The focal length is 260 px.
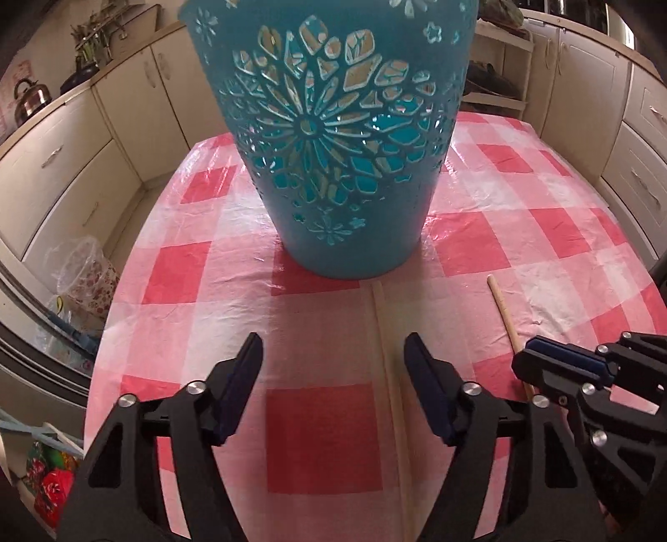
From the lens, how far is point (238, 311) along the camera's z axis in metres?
0.150

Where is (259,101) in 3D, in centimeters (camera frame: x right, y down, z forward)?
(-2.4, -5.6, 6.9)

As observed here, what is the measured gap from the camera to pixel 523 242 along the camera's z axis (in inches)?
6.19

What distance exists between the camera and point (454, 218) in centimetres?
17.8

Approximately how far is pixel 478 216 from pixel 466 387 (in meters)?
0.151

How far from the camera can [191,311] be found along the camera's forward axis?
15.1 centimetres

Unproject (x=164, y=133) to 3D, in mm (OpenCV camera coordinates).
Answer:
(-785, -646, 885)

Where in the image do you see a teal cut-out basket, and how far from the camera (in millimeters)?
(337, 138), 76 millimeters

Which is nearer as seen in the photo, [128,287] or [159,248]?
[128,287]

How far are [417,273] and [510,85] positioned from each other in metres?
1.156

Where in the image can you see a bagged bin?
[84,274]

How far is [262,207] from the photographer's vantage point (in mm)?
204

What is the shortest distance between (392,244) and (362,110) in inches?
3.16

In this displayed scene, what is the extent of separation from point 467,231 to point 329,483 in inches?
7.17

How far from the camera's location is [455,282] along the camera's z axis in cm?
14.7

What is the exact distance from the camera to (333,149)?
0.265 ft

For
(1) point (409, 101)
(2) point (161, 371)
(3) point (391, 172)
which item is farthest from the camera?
(2) point (161, 371)

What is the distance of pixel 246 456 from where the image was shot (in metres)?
0.098

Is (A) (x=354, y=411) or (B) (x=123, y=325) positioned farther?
(B) (x=123, y=325)

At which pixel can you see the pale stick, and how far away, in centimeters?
(389, 375), 11.9 centimeters
